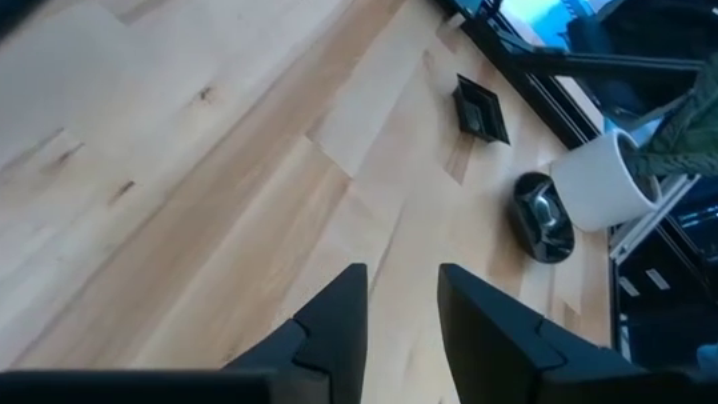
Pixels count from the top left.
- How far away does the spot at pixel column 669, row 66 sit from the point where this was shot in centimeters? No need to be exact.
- 44 cm
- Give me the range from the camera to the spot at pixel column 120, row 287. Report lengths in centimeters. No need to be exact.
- 18 cm
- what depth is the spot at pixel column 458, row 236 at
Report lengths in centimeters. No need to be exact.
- 34 cm
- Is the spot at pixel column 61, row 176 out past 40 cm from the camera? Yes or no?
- no
